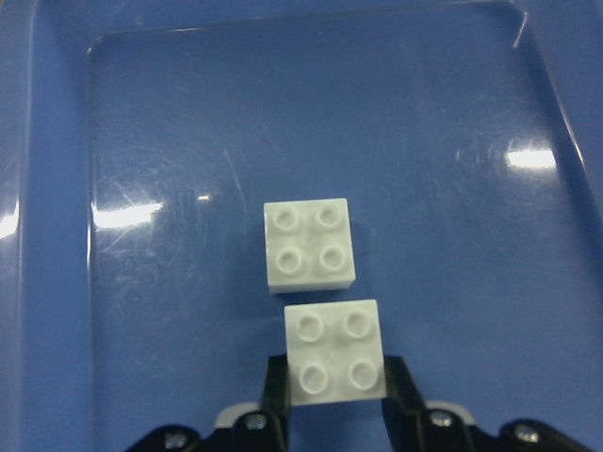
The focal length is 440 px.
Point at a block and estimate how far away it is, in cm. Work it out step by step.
Position in the image: (334, 338)
Endpoints: (330, 302), (339, 401)
Size in pixels = √((339 - 330)² + (401 - 302)²) = 99 px
Actual size ≈ 3.2 cm
Depth = focal length × actual size / size in pixels = 440 × 3.2 / 99 = 14.2 cm
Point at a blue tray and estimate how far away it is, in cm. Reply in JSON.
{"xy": [155, 118], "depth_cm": 19.8}
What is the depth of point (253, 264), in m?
0.180
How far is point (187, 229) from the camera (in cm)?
18.3
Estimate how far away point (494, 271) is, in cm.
18.3
